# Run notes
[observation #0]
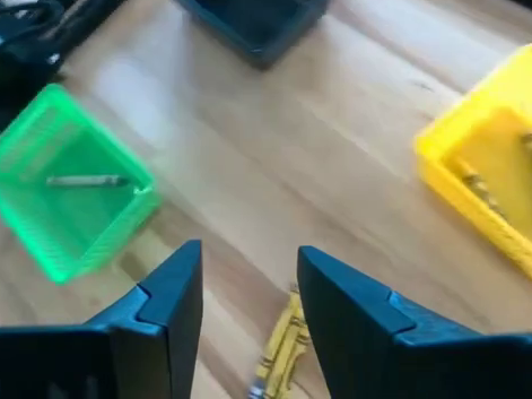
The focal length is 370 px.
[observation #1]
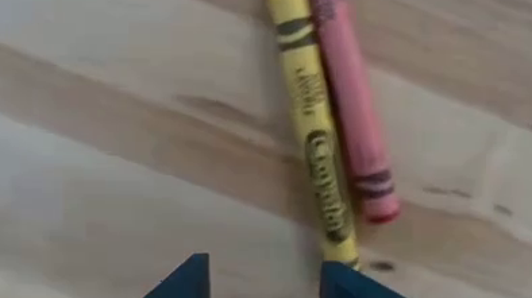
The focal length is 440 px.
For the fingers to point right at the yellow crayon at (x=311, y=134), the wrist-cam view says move up.
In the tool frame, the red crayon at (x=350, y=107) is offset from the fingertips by 2 cm right, 4 cm up and 1 cm forward.
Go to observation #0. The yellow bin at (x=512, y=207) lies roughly 26 cm from the fingertips.
